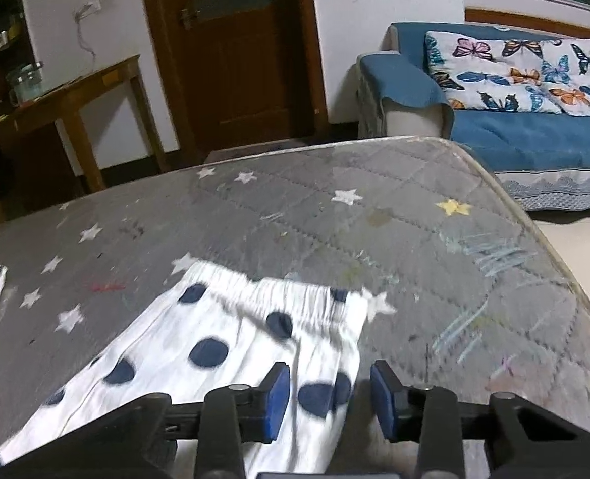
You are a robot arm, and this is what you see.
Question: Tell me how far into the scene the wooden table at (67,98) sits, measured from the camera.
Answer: 45.8 inches

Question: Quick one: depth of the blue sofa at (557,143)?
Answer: 43.7 inches

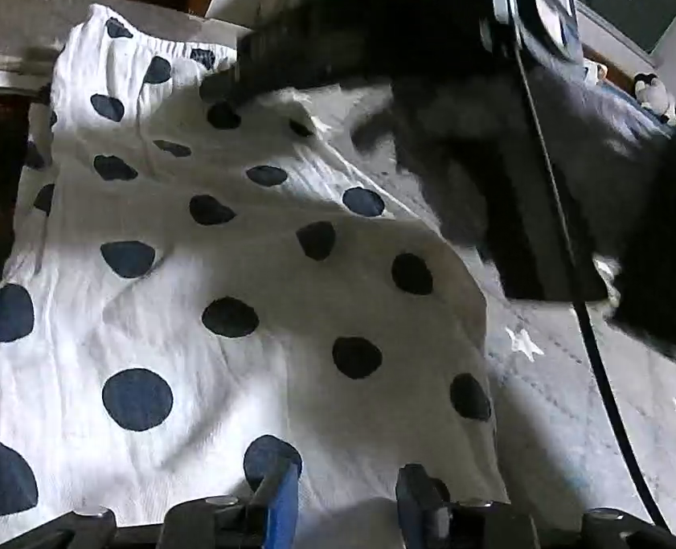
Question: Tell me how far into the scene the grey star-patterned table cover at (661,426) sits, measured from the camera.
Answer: 12.1 inches

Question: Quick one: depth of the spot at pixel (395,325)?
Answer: 9.0 inches

